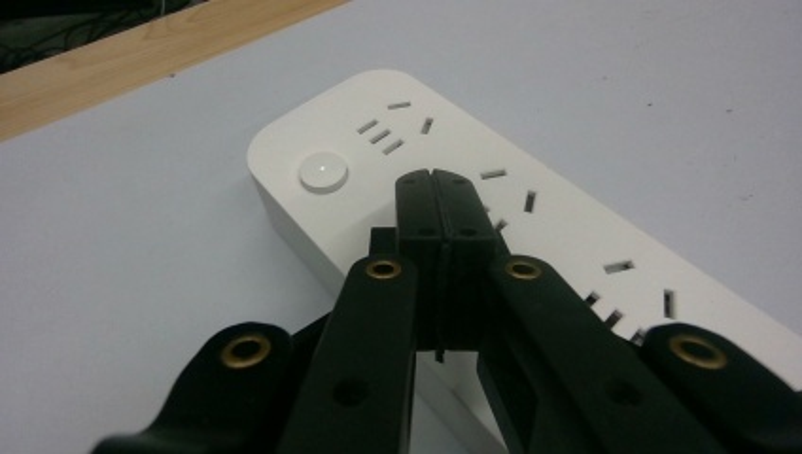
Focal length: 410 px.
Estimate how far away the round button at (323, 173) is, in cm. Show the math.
Physical size ≈ 1.4 cm
Endpoints: (299, 173), (347, 173)
Size in the image = 347 - 299 = 48 px
Depth = focal length × physical size / size in the image = 410 × 1.4 / 48 = 12.0 cm
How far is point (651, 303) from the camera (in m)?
0.098
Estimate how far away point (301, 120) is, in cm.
13.8
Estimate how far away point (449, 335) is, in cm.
8.5
